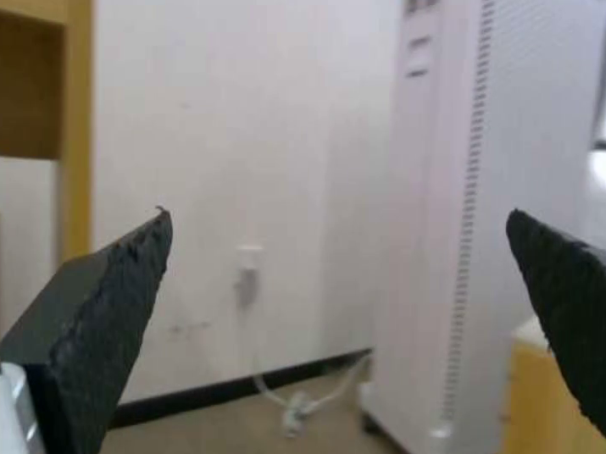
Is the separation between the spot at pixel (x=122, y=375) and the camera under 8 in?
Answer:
Yep
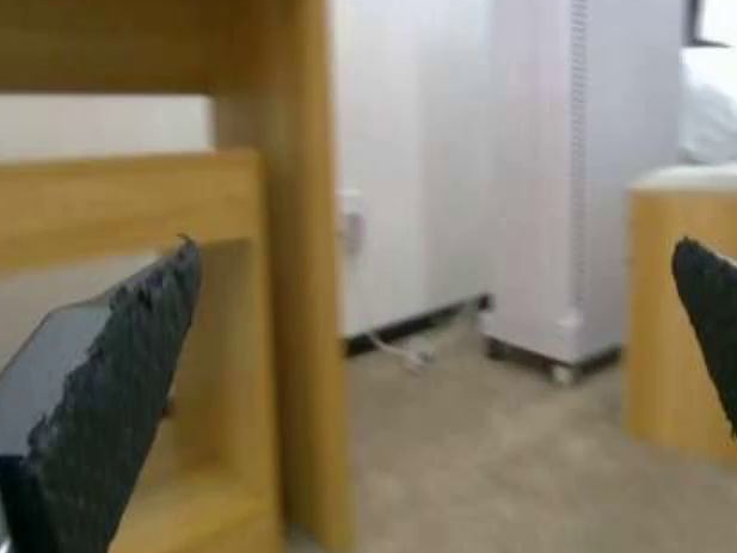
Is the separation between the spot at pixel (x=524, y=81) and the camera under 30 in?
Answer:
Nope
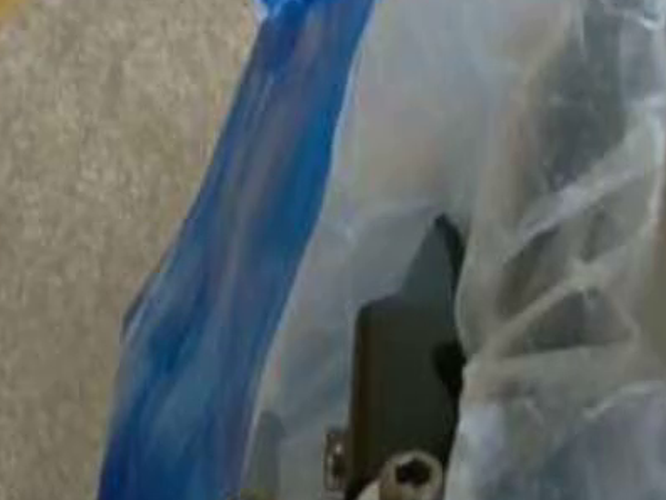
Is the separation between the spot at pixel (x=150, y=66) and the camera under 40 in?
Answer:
Yep
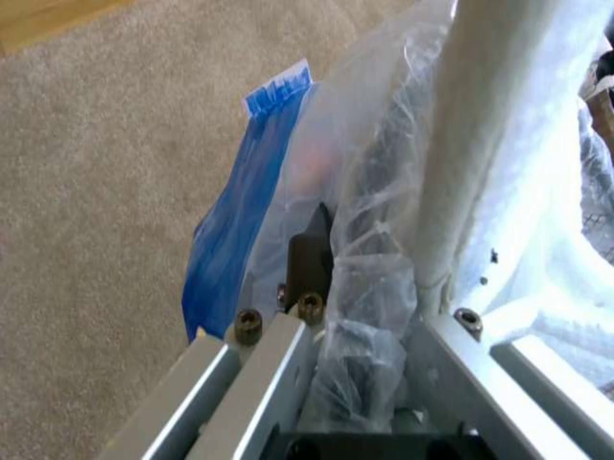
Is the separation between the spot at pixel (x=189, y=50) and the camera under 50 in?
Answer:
Yep
